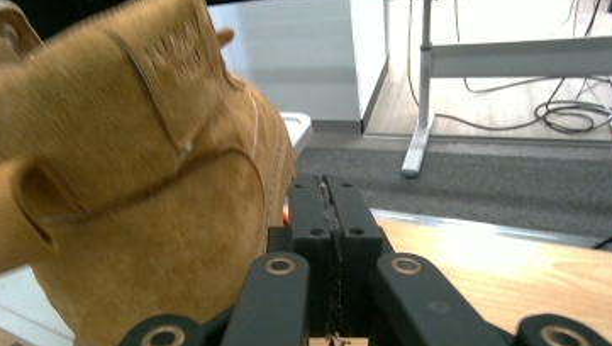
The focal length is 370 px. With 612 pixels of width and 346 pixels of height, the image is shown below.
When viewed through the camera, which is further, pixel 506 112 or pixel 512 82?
pixel 512 82

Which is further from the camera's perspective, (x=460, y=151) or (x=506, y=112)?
(x=506, y=112)

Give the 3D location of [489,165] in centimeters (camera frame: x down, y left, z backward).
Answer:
(-2.9, -71.7, -147.8)

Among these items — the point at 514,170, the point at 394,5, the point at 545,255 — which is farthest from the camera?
the point at 394,5

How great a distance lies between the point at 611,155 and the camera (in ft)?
4.64

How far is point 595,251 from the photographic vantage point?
38.1 centimetres

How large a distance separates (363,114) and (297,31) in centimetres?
48.3

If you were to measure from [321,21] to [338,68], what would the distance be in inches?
8.29

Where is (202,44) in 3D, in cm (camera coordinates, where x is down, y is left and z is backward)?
(-4.0, 3.2, -11.4)

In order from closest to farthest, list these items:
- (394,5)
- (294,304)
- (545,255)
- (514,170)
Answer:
(294,304)
(545,255)
(514,170)
(394,5)

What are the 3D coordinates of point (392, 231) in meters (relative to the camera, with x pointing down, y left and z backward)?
(0.070, -0.103, -0.444)

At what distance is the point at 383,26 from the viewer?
206.9 centimetres

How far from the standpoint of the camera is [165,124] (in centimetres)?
10.1

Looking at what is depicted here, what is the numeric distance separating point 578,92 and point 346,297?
2.17m

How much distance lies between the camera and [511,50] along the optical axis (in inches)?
56.64

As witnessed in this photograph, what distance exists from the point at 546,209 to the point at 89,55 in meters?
1.45

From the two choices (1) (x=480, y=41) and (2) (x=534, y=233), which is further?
(1) (x=480, y=41)

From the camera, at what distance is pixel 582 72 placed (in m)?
1.41

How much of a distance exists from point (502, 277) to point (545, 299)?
0.127 feet

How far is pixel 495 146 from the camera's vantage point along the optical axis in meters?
1.57

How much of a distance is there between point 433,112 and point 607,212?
2.627ft

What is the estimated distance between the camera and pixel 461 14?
1679 millimetres

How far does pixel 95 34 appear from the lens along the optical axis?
8.6 centimetres
